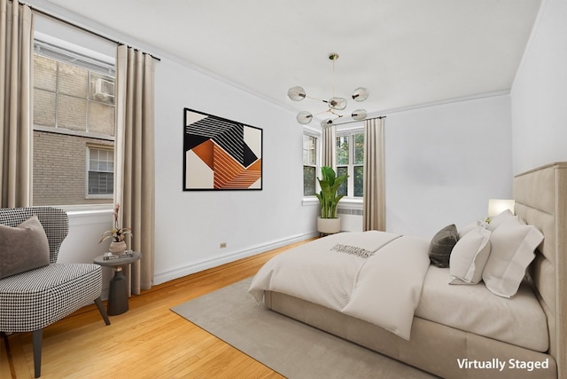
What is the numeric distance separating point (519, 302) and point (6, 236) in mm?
3141

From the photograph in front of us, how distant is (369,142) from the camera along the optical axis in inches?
210

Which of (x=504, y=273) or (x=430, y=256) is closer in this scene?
(x=504, y=273)

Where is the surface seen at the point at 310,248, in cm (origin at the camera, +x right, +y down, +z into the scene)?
(25, 55, 247)

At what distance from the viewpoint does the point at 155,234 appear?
305cm

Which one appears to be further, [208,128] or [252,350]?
[208,128]

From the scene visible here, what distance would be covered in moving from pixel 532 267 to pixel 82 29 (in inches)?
158

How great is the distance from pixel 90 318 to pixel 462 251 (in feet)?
9.67

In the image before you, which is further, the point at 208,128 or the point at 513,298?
the point at 208,128

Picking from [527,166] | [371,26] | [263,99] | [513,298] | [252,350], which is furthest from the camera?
[263,99]

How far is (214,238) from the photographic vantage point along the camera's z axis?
3.69 m

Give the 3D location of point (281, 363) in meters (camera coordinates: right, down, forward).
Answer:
(-0.01, 1.12, 1.71)

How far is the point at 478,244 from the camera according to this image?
66.1 inches

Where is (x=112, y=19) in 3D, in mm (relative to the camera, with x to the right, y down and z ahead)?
(-1603, -1590, 2498)

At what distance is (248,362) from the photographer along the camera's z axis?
1.74m

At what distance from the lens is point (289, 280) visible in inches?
85.4

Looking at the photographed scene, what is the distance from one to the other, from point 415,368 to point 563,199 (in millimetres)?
1260

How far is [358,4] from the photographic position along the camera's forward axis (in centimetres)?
221

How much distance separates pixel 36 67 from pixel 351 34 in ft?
9.74

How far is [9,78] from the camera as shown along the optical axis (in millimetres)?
2066

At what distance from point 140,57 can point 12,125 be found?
1300 mm

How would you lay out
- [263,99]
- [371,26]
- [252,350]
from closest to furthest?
1. [252,350]
2. [371,26]
3. [263,99]

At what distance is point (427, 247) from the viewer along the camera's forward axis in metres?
2.46
